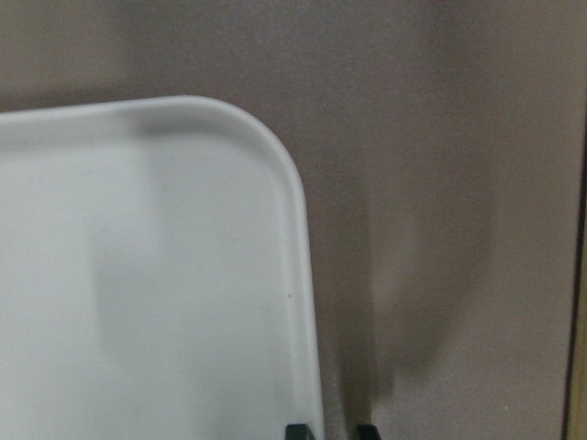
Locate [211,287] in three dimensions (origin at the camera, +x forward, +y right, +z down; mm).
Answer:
(146, -29, 24)

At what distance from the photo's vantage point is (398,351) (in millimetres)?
152

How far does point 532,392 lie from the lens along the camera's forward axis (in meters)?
0.154

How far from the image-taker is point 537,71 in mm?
137

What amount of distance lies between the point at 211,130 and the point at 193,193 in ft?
0.071

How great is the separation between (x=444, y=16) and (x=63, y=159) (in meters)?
0.131

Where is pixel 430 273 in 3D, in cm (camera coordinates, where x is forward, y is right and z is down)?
(14.7, 4.7, 1.9)

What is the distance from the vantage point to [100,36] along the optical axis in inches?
5.26

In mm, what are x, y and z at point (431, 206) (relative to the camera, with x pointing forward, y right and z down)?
(143, 46, -4)

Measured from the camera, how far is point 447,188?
0.142m

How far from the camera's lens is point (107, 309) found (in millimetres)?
146

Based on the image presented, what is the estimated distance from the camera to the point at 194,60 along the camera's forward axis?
0.443 feet

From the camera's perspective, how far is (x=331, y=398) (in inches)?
6.06

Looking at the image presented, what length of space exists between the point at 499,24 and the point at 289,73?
0.068 m

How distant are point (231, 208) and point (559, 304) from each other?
4.71 inches

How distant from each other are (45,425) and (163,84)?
12.8cm

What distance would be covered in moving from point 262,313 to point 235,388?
0.098 ft

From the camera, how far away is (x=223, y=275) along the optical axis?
14.5 cm
